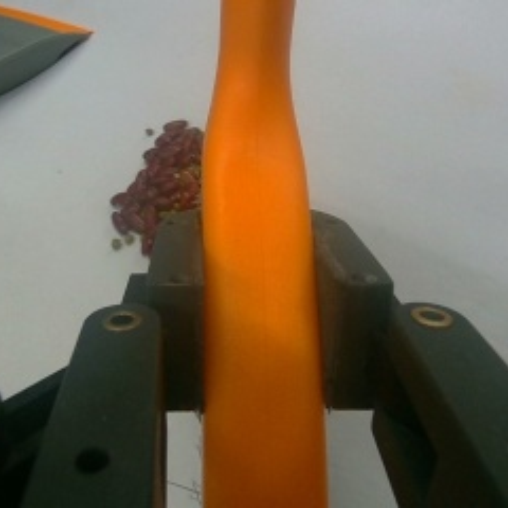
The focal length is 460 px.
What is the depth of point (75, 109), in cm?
32.4
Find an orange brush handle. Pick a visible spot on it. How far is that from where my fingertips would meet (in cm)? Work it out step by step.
Where the fingertips would meet: pixel (251, 280), depth ≈ 11.2 cm
Orange brush handle: pixel (263, 422), depth ≈ 7.6 cm
Forward = object depth − fingertip depth = 7.6 − 11.2 = -3.6 cm
Right of the fingertips ≈ -0.1 cm
Down from the fingertips ≈ 2.1 cm
Total distance = √(forward² + right² + down²) = √((-3.6)² + (-0.1)² + 2.1²) = 4.2 cm
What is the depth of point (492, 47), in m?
0.251
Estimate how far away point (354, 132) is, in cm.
24.4
